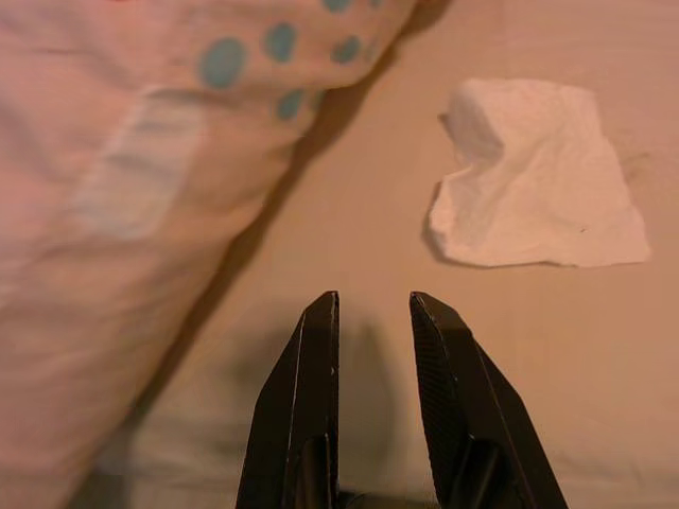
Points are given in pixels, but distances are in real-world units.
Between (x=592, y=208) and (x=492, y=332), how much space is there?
0.08m

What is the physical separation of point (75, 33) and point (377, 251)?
0.14 m

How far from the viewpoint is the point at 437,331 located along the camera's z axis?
0.09 meters

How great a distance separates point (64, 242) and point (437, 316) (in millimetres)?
110

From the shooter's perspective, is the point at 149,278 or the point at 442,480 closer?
the point at 442,480

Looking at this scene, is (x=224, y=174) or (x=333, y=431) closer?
(x=333, y=431)

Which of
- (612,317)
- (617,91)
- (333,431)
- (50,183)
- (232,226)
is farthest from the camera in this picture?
(617,91)

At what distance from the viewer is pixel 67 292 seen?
13.2 centimetres

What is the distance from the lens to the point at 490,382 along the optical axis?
7.8 cm

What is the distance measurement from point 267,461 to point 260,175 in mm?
115

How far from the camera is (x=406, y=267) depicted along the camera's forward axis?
0.21 metres

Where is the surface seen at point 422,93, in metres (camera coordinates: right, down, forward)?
(0.050, -0.092, 0.256)

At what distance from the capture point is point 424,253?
0.21m

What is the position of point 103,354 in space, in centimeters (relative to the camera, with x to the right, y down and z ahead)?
(-7.6, 3.4, 14.0)

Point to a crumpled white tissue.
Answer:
(536, 207)

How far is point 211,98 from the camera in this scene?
5.42 inches

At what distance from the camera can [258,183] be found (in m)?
0.16

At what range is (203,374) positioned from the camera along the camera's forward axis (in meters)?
0.19
